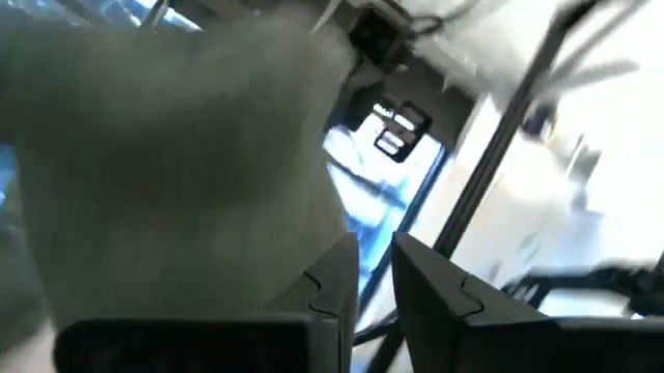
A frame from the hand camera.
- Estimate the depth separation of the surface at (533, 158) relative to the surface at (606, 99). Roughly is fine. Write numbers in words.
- Sixty-seven centimetres.
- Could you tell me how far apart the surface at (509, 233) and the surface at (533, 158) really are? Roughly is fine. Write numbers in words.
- Eighty centimetres.
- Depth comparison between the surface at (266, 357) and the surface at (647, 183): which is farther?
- The surface at (647, 183).
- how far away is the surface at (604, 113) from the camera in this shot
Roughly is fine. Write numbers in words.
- Two hundred seventy-five centimetres.
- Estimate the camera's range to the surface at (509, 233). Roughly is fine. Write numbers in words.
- Three hundred twenty-two centimetres.
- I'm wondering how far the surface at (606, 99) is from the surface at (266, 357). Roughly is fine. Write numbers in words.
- Three hundred forty-six centimetres.
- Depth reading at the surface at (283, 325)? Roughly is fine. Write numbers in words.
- Three centimetres.
